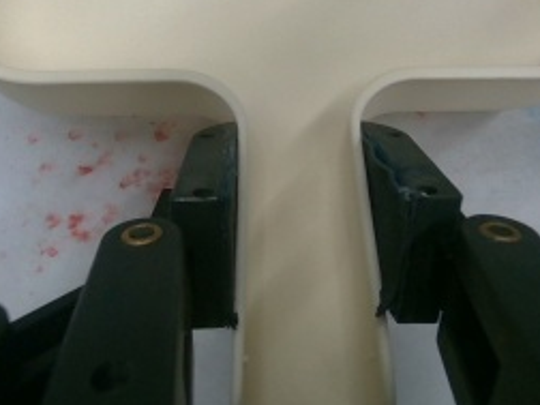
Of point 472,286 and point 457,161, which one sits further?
point 457,161

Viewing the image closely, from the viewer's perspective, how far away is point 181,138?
13.8cm

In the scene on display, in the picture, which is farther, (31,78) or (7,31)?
(7,31)

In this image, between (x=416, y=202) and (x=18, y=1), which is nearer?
(x=416, y=202)

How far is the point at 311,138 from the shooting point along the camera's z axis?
11.6 cm

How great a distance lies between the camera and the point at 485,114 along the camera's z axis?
139 millimetres

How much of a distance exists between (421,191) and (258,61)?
0.07 metres

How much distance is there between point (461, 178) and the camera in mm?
136

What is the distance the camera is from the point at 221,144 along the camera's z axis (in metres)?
0.09

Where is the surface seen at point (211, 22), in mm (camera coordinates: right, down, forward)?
(-17, -52, 132)

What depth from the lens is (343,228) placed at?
103mm

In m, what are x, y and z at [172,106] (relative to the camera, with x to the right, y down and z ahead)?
(-0.023, -0.023, 0.108)

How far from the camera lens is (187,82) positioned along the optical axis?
0.322 feet

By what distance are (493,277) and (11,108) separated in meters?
0.14

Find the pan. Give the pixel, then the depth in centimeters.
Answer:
(279, 9), 13.3 centimeters

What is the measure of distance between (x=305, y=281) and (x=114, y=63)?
0.08 meters

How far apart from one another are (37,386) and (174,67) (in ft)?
0.30

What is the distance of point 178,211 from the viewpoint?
75 mm
